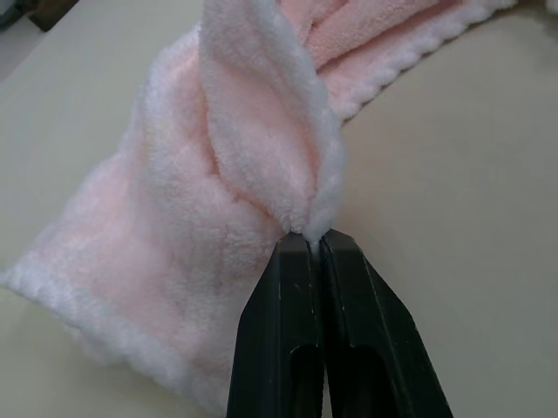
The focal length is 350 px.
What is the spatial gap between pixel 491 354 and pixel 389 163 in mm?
59

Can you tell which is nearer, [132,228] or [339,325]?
[339,325]

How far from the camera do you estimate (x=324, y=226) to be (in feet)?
0.29

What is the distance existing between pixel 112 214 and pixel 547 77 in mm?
154

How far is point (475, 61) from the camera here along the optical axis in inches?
4.58

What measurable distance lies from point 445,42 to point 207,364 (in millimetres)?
136

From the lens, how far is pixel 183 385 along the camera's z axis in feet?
0.30

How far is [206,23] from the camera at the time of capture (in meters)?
0.09

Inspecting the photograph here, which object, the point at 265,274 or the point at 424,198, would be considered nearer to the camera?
the point at 265,274

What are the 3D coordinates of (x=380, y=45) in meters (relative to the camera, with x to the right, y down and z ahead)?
(0.039, -0.063, 0.129)

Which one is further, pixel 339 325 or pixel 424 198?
pixel 424 198

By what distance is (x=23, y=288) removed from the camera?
0.11 m

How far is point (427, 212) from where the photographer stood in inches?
3.94

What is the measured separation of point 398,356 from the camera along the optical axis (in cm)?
5.8

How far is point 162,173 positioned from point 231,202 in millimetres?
27

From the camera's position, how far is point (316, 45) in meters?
0.12

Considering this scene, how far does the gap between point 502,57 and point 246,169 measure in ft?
0.31

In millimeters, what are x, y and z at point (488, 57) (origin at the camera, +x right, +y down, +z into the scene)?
(71, -52, 115)

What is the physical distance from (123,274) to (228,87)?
2.74 inches

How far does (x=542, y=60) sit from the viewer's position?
10.6 cm

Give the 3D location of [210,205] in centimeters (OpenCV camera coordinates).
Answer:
(-2.0, -0.2, 9.9)
